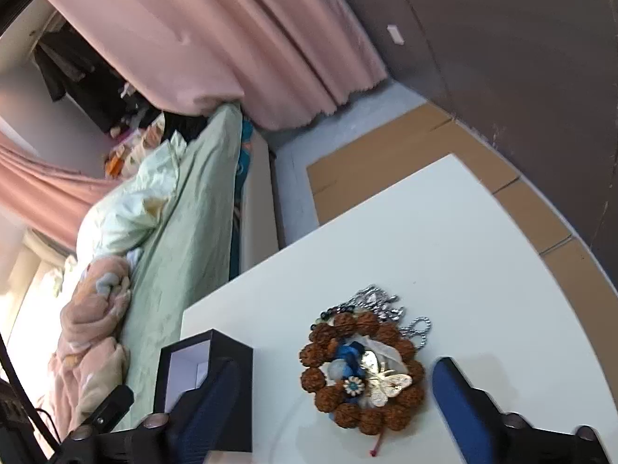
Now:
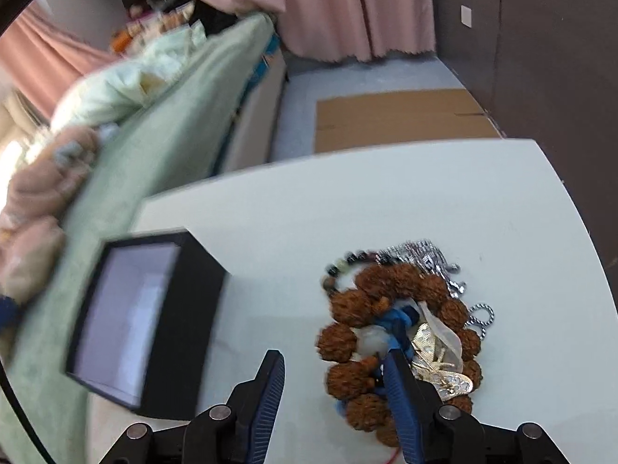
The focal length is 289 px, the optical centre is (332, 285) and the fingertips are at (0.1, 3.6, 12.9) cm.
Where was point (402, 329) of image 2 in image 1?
[353, 358]
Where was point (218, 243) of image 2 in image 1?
[242, 329]
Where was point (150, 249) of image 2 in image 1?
[193, 345]
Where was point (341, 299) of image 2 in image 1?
[303, 353]
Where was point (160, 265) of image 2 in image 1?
[204, 355]
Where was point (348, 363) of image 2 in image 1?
[325, 388]
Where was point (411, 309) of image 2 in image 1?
[355, 342]
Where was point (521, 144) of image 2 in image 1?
[444, 163]
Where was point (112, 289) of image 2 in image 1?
[174, 381]
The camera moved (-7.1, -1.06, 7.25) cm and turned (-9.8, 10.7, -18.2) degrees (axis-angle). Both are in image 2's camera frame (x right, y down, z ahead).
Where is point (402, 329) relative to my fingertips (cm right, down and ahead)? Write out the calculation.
Match in image 1: (353, 358)
Lens distortion: small
Corrected for the turn = (353, 358) rotated by (9.8, -10.7, 18.2) degrees = (284, 303)
Parallax in x = 284 - 402 = -118 px
Pixels from centre = 284 - 332 = -48 px
Depth = (focal length × move right - pixels from centre × move ahead) / parallax = (289 × (-7.1) - (-48) × 7.25) / (-118) = (-2051.9 - (-348)) / (-118) = -1703.9 / (-118) = 14.4 cm
Right of the camera ≈ 3.6 cm
Down from the camera ≈ 2.3 cm
From the fingertips = (right, down, depth) - fingertips = (3.6, 2.3, 14.4) - (0.1, 3.6, 12.9) = (3.5, -1.3, 1.5) cm
Between the fingers? no
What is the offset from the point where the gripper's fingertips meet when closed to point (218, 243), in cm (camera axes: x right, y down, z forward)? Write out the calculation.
Match in image 1: (242, 329)
Lens distortion: small
Corrected for the turn = (242, 329) rotated by (9.8, -10.7, 18.2) degrees = (177, 240)
Parallax in x = 177 - 218 = -41 px
Pixels from centre = 177 - 332 = -155 px
Depth = (focal length × move right - pixels from centre × move ahead) / parallax = (289 × (-7.1) - (-155) × 7.25) / (-41) = (-2051.9 - (-1123.75)) / (-41) = -928.15 / (-41) = 22.6 cm
Right of the camera ≈ -9.5 cm
Down from the camera ≈ -3.5 cm
From the fingertips = (right, down, depth) - fingertips = (-9.5, -3.5, 22.6) - (0.1, 3.6, 12.9) = (-9.6, -7.1, 9.7) cm
Between the fingers? no
